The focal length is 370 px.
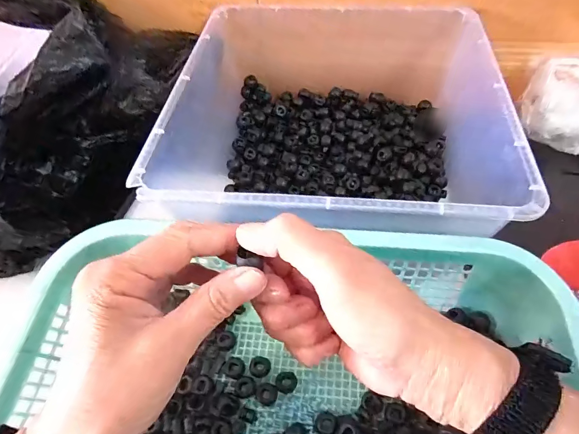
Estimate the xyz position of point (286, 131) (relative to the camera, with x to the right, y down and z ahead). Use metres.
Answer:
(-0.003, -0.110, 0.476)

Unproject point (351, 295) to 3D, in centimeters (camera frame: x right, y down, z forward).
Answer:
(2.7, 3.4, 15.8)

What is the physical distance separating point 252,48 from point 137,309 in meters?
0.390

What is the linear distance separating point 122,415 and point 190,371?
0.527 ft

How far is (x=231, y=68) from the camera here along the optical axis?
480mm

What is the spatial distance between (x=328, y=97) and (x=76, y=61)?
0.285 metres

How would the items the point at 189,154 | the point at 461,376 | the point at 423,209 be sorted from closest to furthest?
the point at 461,376 → the point at 423,209 → the point at 189,154

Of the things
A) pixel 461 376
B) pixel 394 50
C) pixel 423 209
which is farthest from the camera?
pixel 394 50

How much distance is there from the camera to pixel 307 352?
0.666 feet

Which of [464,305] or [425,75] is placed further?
[425,75]

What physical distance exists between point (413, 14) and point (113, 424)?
0.469 m

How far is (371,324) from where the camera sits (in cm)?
15.9

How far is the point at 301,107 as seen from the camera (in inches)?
19.22

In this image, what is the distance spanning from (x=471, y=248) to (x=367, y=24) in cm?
30.4

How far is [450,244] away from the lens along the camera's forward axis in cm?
27.5

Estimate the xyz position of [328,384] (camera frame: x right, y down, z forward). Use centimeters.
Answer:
(3.4, 14.4, 31.3)

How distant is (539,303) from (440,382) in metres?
0.147

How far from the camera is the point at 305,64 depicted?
479mm

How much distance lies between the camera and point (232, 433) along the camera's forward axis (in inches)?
11.39

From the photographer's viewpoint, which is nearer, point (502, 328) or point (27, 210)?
point (502, 328)

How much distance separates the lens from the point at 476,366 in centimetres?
15.9

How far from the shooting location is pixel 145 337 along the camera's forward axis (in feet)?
0.548

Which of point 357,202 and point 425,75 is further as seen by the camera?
point 425,75
